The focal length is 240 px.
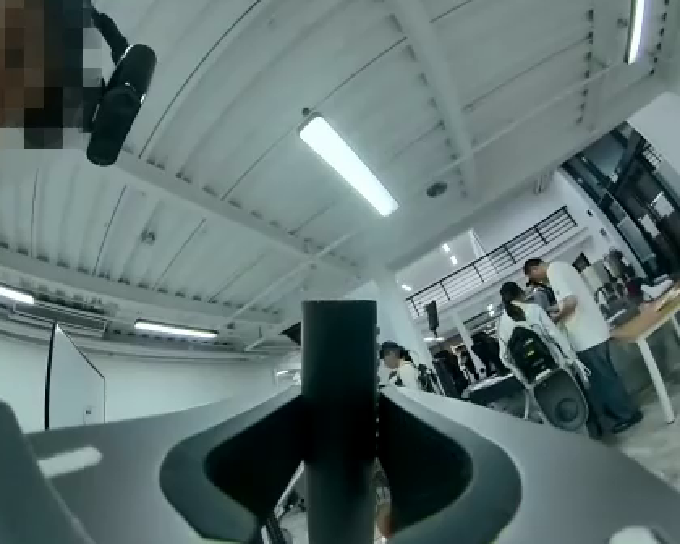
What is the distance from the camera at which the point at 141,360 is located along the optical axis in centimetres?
325.6

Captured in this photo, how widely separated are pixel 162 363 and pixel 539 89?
6272mm

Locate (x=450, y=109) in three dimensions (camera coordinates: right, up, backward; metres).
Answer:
(0.834, 1.229, -1.551)

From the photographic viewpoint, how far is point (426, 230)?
299.4 centimetres

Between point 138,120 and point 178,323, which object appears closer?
point 138,120

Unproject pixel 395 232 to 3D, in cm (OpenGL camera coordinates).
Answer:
(72.3, 51.6, -310.3)

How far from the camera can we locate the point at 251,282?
3.111 metres

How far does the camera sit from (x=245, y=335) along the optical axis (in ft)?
13.560

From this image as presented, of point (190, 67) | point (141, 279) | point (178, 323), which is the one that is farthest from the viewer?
point (178, 323)

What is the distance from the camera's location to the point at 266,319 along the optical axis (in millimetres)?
3927

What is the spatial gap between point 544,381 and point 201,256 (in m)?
3.278

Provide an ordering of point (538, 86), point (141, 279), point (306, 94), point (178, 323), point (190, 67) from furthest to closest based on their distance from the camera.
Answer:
point (178, 323) > point (141, 279) > point (538, 86) > point (306, 94) > point (190, 67)

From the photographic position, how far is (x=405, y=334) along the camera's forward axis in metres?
2.802

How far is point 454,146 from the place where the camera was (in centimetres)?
204.6

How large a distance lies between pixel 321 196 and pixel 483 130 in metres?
1.731

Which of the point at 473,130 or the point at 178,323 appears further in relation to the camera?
the point at 178,323

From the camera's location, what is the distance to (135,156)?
51.86 inches

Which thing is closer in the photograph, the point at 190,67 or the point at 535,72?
the point at 190,67

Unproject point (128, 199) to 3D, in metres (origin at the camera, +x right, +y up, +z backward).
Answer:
(-1.690, 0.572, -1.566)

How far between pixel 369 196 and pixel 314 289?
209.2 centimetres

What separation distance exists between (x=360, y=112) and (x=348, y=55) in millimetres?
426

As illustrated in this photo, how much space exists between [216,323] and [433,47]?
4.310m

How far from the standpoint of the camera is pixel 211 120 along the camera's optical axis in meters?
1.338
